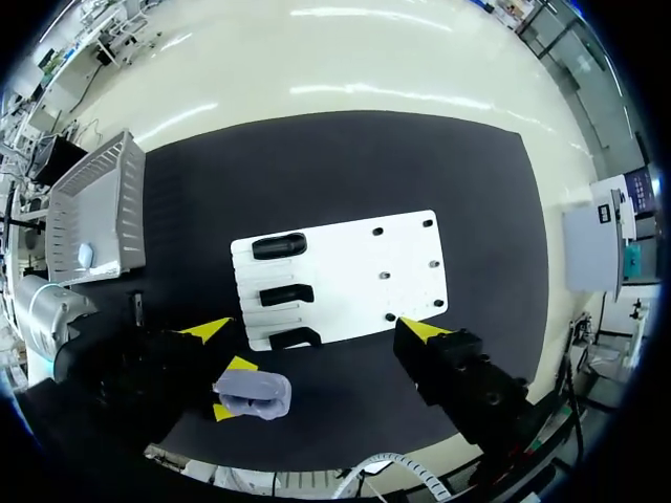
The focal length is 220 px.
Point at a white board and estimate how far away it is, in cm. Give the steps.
Position in the image: (346, 261)
Endpoints: (332, 225), (349, 338)
Size in pixels = sqrt((349 - 332)**2 + (338 - 225)**2) = 114 px
True size ~ 15.5 cm
Distance from the camera = focal length * true size / size in pixels = 220 * 15.5 / 114 = 29.9 cm
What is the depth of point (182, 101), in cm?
30.3
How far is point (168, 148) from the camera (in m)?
0.293
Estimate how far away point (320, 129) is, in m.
0.308
